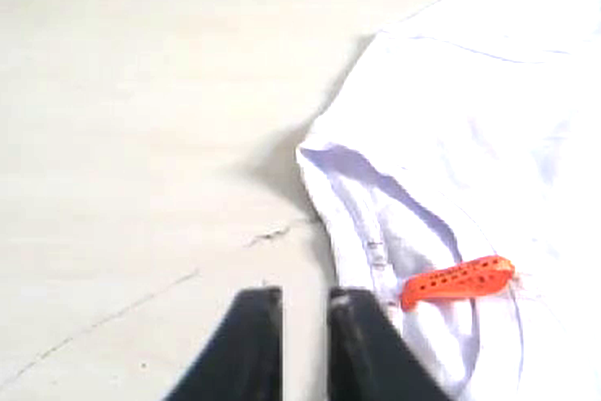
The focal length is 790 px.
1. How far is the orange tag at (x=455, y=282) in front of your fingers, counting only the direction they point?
0.200 m
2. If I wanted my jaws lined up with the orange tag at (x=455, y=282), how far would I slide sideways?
Right: 0.064 m
